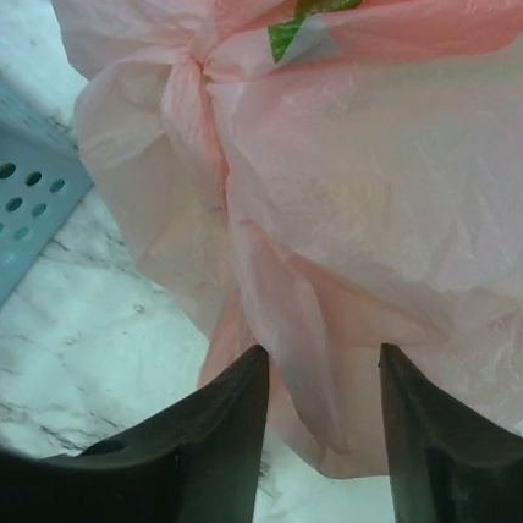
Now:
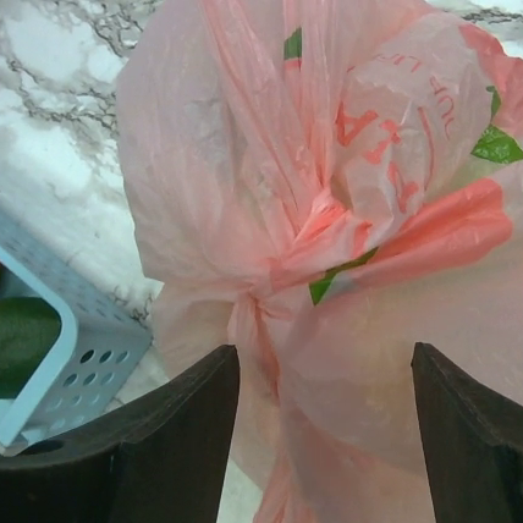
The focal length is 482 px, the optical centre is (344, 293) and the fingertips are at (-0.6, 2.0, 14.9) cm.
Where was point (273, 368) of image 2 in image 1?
[220, 167]
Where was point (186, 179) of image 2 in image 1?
out of view
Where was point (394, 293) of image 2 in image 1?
[387, 77]
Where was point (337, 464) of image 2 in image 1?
[292, 289]
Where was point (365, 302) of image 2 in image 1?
[348, 83]
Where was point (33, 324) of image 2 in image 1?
out of view
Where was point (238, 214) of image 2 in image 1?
out of view
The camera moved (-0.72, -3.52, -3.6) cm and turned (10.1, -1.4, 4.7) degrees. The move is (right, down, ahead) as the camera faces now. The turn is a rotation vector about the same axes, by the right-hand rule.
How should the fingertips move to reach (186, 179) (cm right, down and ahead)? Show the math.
Same point in image 1: out of view, so can't triangulate
Depth by eye: about 16.1 cm
Right of the camera = (x - centre x) * depth / focal length = (186 - 344) * 16.1 / 482 = -5.3 cm
Down from the camera = (y - centre y) * depth / focal length = (179 - 293) * 16.1 / 482 = -3.8 cm
From the fingertips = (right, down, depth) - fingertips = (-5.3, -3.8, 16.1) - (-0.6, 2.0, 14.9) = (-4.7, -5.8, 1.2) cm
Is that point where the fingertips would close? no
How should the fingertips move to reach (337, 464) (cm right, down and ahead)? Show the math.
Same point in image 1: (292, 289)
Lens distortion: small
Without the rotation = (292, 289) rotated by (-10.1, 1.4, -4.7) degrees = (307, 378)
Parallax in y = 378 - 464 = -86 px
Pixels from centre = 378 - 293 = 85 px
Depth = (focal length * move down - pixels from centre * move ahead) / parallax = (482 * (-3.52) - 85 * (-3.6)) / (-86) = (-1696.64 - (-306)) / (-86) = -1390.64 / (-86) = 16.2 cm
Right of the camera = (x - centre x) * depth / focal length = (337 - 344) * 16.2 / 482 = -0.2 cm
Down from the camera = (y - centre y) * depth / focal length = (464 - 293) * 16.2 / 482 = 5.7 cm
From the fingertips = (right, down, depth) - fingertips = (-0.2, 5.7, 16.2) - (-0.6, 2.0, 14.9) = (0.4, 3.7, 1.3) cm
Is that point where the fingertips would close? no
